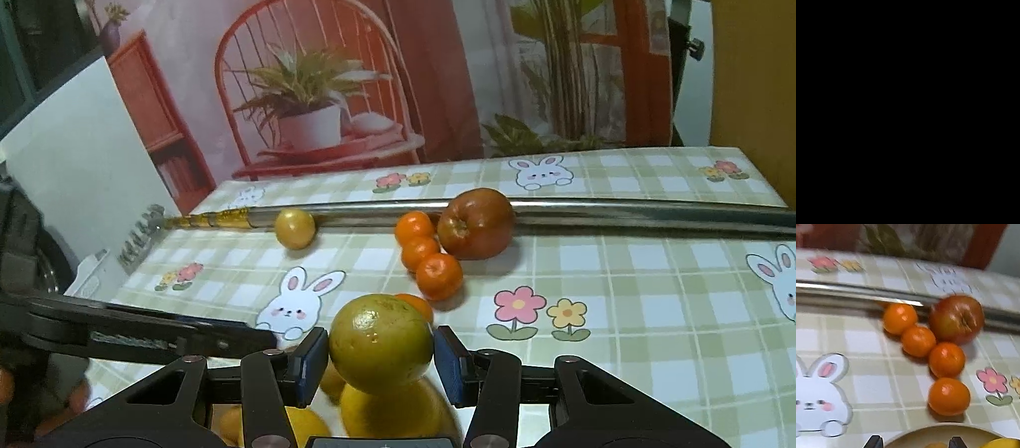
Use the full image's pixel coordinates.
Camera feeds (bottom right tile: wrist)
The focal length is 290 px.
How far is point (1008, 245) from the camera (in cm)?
101.2
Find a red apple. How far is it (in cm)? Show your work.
Pixel: (957, 319)
Edge pixels: (939, 300), (974, 337)
Apparent size = √((974 - 939)² + (337 - 300)²) = 51 px
Real size ≈ 5.5 cm
Depth = focal length · real size / apparent size = 290 · 5.5 / 51 = 31.3 cm
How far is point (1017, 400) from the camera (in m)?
0.32
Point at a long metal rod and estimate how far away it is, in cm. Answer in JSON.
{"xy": [842, 292], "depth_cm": 30.7}
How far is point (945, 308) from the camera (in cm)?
30.5
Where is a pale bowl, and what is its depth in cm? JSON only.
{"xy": [908, 436], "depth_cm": 21.3}
